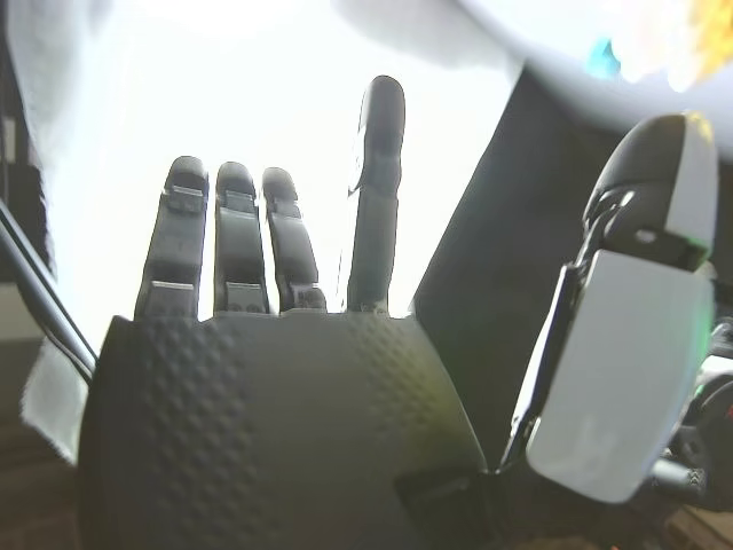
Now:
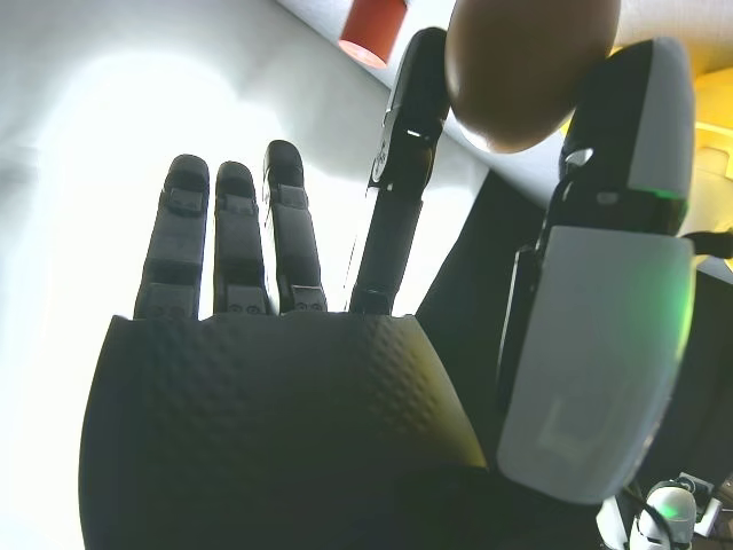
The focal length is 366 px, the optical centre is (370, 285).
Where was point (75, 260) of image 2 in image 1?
[152, 109]
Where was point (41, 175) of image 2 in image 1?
[128, 31]
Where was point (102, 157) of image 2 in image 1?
[175, 20]
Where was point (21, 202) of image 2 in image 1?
[113, 51]
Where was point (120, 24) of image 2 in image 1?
out of view
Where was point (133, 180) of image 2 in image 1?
[199, 42]
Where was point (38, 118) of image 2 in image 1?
out of view
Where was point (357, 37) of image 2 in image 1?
out of view
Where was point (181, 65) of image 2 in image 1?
out of view
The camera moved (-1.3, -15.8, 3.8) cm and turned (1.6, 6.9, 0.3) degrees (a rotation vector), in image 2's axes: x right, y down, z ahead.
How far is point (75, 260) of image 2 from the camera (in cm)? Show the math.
Same point in image 1: (152, 109)
Lens distortion: too large to triangulate
Estimated depth ≈ 32.3 cm
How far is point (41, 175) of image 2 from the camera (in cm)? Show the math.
Same point in image 1: (128, 31)
Lens distortion: too large to triangulate
Estimated depth ≈ 29.6 cm
